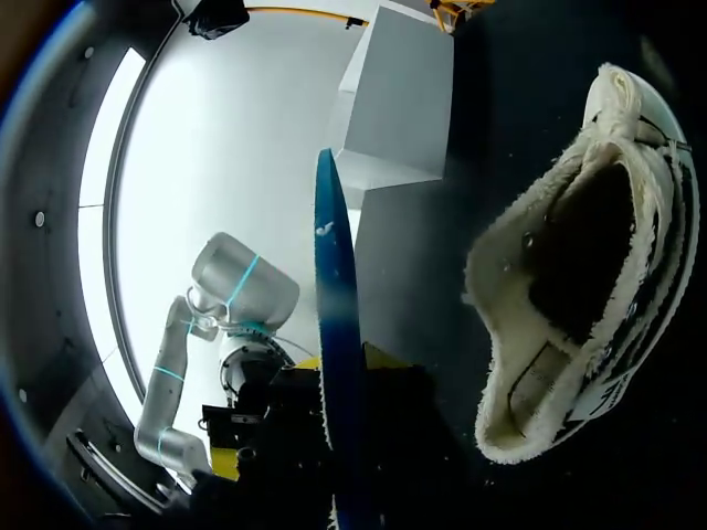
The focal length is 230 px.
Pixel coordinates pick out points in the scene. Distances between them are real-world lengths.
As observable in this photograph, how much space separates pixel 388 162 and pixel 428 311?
0.20 m

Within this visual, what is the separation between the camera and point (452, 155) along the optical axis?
10.64 inches

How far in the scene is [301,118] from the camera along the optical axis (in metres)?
1.04

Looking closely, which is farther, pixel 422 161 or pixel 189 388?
pixel 189 388

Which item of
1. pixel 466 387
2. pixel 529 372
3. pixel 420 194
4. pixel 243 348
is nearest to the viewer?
pixel 529 372

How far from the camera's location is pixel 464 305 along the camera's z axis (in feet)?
0.75

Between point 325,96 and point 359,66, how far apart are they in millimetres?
816

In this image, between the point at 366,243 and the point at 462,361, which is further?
the point at 366,243

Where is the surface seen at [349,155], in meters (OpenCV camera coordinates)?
(-0.007, -0.137, 0.276)

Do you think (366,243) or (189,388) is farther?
(189,388)

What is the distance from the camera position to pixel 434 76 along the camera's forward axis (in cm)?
24.9

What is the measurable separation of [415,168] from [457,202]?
7.2 centimetres

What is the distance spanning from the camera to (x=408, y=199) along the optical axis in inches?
15.26

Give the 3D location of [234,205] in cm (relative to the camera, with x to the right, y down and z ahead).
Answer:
(-62.2, -29.3, 107.3)

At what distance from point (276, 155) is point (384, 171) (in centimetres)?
94.8

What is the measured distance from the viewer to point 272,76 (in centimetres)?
93.2

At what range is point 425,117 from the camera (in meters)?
0.27

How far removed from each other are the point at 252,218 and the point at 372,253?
84.7 cm

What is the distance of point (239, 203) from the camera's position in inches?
42.42

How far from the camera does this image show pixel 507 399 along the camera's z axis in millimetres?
129

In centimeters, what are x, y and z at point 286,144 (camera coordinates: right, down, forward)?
(-35.3, -61.2, 106.3)

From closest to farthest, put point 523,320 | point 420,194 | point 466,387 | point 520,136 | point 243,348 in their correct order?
1. point 523,320
2. point 520,136
3. point 466,387
4. point 243,348
5. point 420,194

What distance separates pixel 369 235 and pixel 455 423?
45.1 cm
